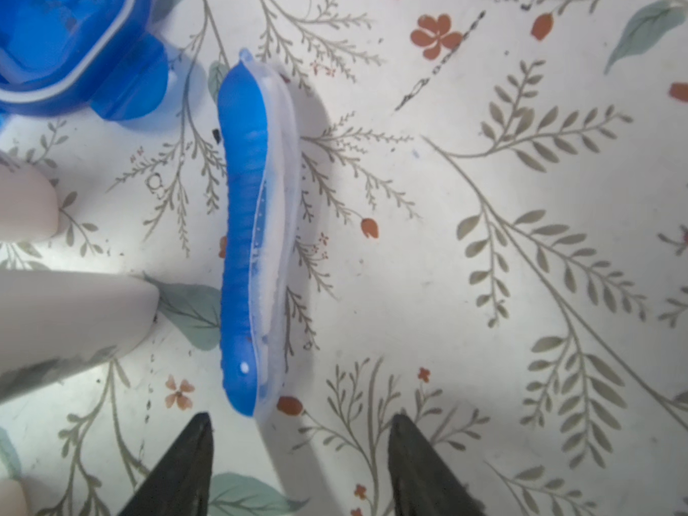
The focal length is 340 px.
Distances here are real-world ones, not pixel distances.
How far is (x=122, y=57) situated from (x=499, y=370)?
16.6 cm

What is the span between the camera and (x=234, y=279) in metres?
0.102

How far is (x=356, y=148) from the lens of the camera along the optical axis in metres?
0.120

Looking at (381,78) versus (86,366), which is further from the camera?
(381,78)

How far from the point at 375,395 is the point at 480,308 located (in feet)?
0.143

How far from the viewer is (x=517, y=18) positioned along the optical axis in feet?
0.416

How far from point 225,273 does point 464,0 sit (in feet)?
0.408

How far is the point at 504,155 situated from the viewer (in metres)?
0.124

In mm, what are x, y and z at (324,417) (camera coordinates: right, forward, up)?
(-7, 114, -49)

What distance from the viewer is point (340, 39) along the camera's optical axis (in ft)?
0.401

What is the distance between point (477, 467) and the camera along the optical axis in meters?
0.117

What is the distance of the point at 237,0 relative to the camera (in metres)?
0.120

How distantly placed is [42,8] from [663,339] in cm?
24.6

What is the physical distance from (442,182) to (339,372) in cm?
7.0

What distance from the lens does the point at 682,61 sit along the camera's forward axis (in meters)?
0.130

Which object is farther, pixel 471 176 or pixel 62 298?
pixel 471 176

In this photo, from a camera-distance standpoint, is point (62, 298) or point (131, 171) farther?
point (131, 171)

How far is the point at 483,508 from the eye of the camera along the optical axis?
4.58 inches

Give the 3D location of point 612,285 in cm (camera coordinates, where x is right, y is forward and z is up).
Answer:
(8.6, 12.3, -0.8)

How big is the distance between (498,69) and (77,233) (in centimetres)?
16.1

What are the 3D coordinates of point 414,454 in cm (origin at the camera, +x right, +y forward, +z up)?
(1.5, 8.2, -4.1)
